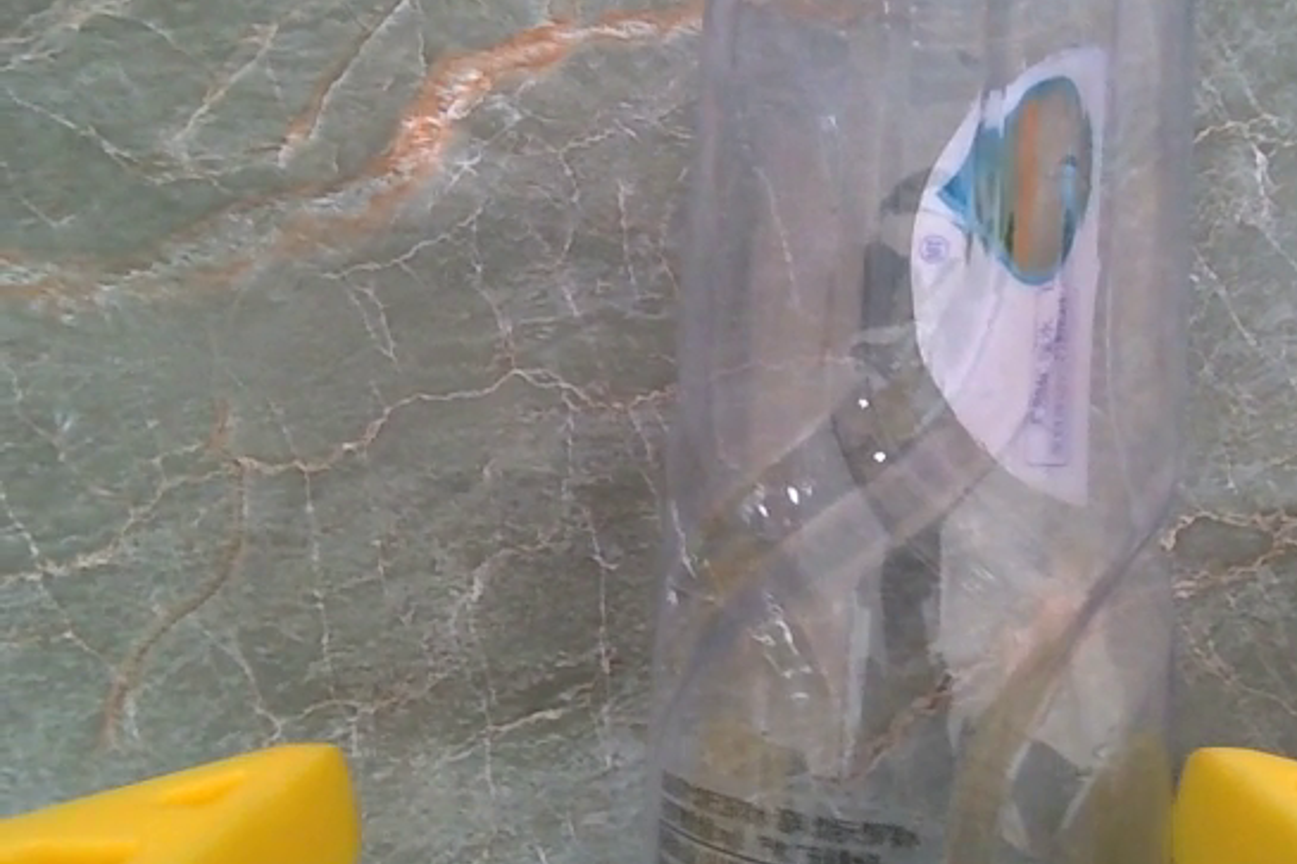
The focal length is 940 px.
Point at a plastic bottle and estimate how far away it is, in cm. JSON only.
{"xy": [912, 750], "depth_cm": 7.9}
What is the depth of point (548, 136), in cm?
13.1
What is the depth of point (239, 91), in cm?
12.5
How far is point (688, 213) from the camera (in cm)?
13.3
